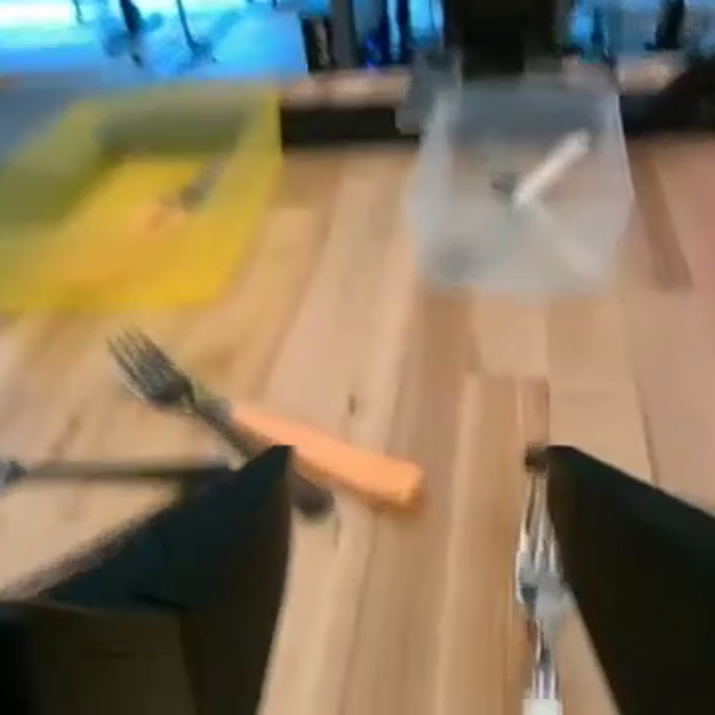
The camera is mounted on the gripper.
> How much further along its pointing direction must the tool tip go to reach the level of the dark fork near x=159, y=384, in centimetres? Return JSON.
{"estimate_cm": 24.4}
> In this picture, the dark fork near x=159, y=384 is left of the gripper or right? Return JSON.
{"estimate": "left"}
